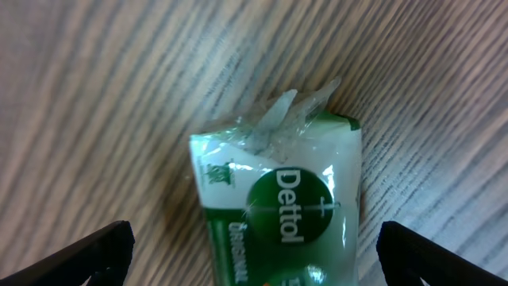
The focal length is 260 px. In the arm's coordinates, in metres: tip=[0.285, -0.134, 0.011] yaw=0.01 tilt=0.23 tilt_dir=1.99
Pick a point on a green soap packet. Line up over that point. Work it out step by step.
Green soap packet: at (279, 214)
Where the gripper would land: (251, 236)
Offset right in the picture: about 0.010 m
Offset up in the picture: about 0.014 m
Picture right, in the arm's axes = (cos(yaw), sin(yaw)) = (cos(0.01), sin(0.01)) = (1.000, 0.010)
Picture up, in the arm's axes = (-sin(yaw), cos(yaw)) = (-0.010, 1.000)
Move = offset right * picture right + offset up * picture up = 0.010 * (1.000, 0.010) + 0.014 * (-0.010, 1.000) = (0.010, 0.014) m
Target = tip + move = (0.285, -0.134) + (0.010, 0.014) = (0.295, -0.120) m
Length of the move = sqrt(0.010^2 + 0.014^2) = 0.017 m
Lined up before the move (within 0.02 m)? 0.017 < 0.02, so yes
